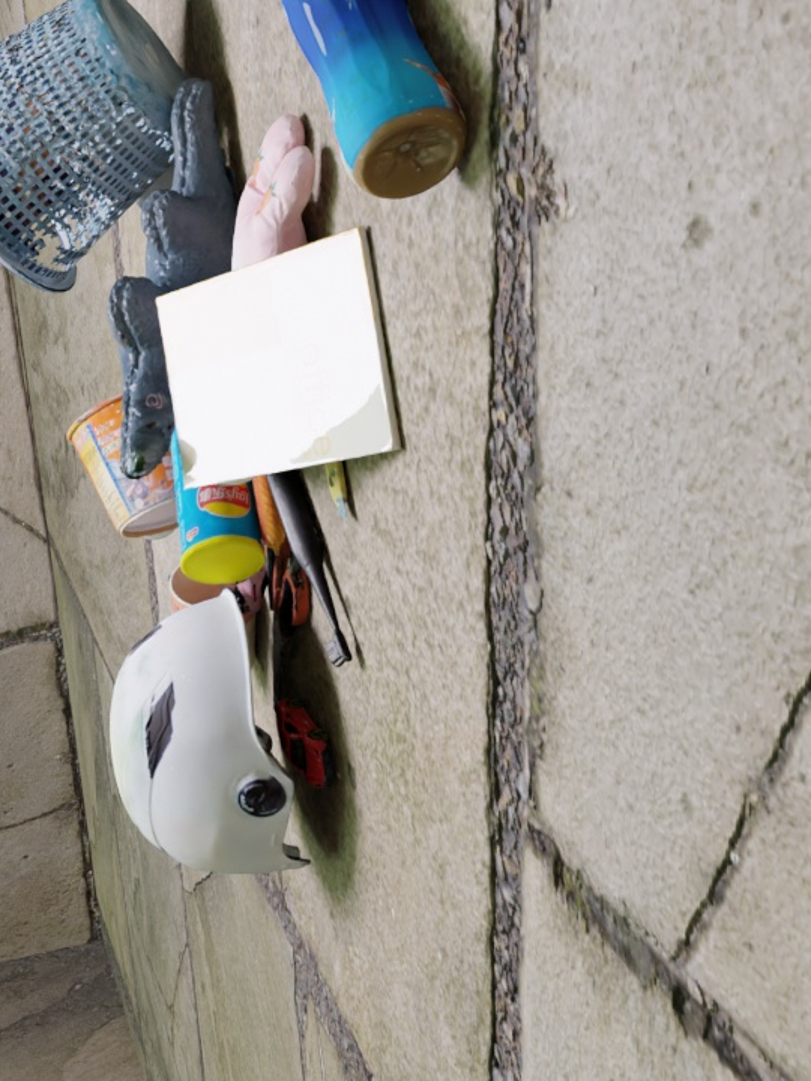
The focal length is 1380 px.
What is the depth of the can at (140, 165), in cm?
133.9
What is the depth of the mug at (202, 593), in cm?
135.2
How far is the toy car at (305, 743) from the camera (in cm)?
118.7
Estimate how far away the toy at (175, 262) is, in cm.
110.9
